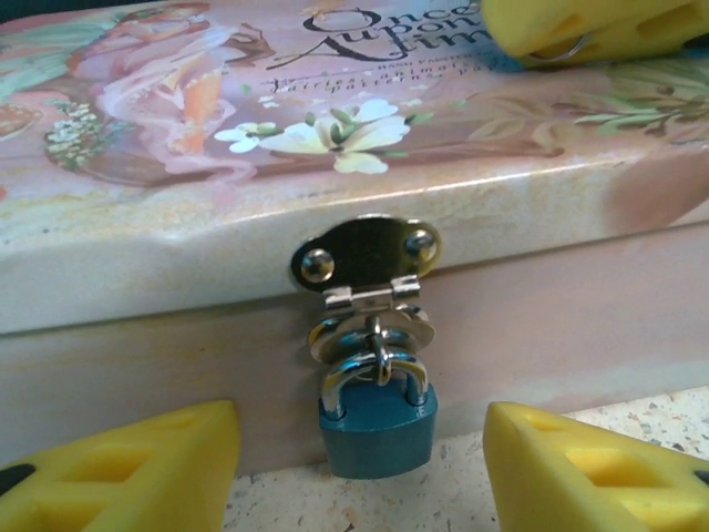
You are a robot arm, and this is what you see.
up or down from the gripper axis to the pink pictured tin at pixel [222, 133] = up
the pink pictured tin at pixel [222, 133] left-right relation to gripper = left
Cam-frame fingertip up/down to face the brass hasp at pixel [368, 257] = up
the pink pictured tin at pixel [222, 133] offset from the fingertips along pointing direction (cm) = 1.6
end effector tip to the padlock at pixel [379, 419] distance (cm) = 1.0
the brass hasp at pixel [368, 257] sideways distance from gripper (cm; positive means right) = +0.1
